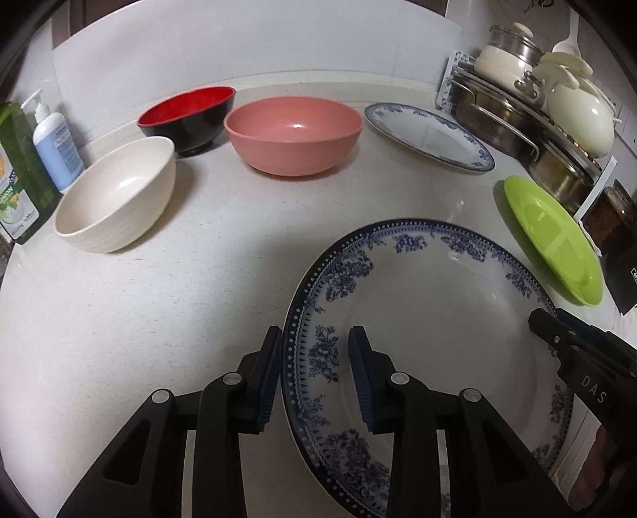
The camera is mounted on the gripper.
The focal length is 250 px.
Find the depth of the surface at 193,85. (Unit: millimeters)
Estimated at 249 mm.
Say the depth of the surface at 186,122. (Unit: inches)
Looks like 7.0 in.
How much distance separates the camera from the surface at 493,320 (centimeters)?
The depth is 14.3 cm.
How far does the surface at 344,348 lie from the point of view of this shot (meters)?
The depth is 0.120 m.
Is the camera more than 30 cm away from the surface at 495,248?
no
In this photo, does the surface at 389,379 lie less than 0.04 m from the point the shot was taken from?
no
